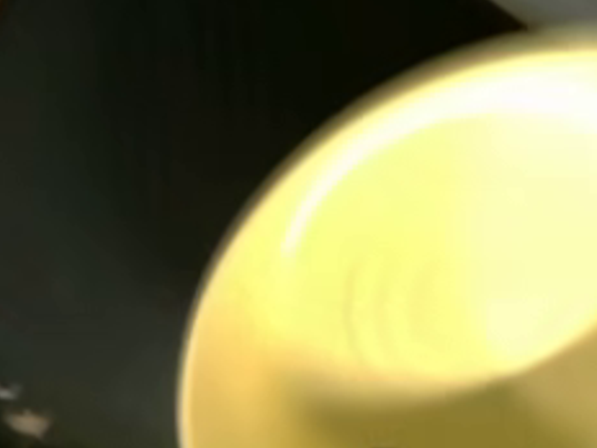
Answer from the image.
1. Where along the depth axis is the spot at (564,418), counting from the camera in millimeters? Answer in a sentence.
The distance between the lens and the spot at (564,418) is 183mm.
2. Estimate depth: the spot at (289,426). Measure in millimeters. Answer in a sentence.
The spot at (289,426) has a depth from the camera of 166mm.
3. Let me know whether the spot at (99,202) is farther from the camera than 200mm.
No.
